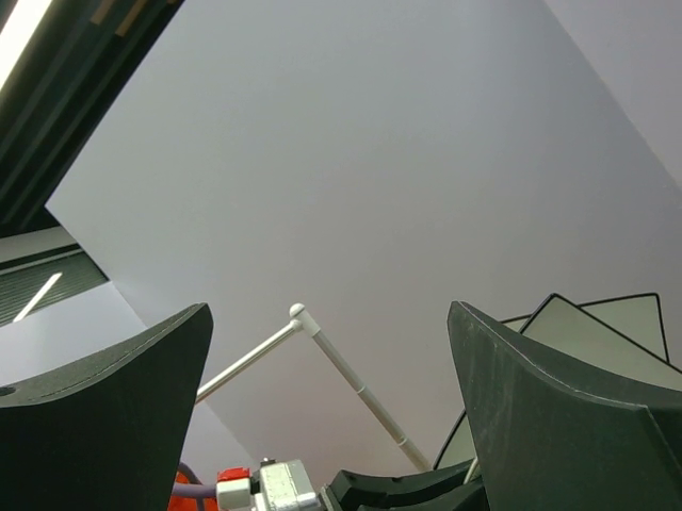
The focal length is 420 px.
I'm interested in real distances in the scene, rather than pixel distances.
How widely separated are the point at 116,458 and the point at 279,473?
0.504ft

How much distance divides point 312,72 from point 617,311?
67.0 cm

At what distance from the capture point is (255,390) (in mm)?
1120

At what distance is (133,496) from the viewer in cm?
9.5

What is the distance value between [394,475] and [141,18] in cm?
263.2

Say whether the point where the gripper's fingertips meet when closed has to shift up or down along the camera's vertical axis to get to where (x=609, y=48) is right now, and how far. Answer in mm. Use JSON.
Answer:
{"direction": "up", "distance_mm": 328}

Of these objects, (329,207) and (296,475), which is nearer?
(296,475)

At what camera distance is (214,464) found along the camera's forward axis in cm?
112.0

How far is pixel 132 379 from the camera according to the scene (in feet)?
0.312

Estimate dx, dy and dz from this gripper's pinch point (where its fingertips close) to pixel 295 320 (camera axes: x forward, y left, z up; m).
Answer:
(0.595, 0.079, -0.093)

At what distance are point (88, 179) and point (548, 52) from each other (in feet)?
3.647

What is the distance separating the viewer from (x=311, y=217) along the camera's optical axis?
914 millimetres

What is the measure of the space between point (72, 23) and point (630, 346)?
2.699m

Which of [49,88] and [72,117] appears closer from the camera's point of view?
[49,88]

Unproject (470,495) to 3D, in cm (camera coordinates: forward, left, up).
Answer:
(25.3, -7.7, -14.5)

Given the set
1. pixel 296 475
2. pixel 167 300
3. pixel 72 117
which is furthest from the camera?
pixel 72 117

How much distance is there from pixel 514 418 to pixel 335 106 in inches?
31.89

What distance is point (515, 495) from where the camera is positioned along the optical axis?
0.092 m

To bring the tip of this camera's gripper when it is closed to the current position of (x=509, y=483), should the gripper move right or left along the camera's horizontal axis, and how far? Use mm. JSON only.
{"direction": "right", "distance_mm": 44}

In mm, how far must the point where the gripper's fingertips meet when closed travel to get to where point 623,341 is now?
379

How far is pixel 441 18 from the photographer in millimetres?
721

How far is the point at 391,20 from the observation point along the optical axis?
74.7cm

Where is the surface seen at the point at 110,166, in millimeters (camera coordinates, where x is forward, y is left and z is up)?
(1068, 602, 235)

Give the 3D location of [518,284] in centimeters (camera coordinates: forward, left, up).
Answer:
(80.8, -33.8, -5.2)

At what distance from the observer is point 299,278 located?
970 millimetres

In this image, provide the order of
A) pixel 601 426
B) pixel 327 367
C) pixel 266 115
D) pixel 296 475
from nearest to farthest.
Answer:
pixel 601 426 → pixel 296 475 → pixel 266 115 → pixel 327 367

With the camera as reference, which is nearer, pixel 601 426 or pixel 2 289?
pixel 601 426
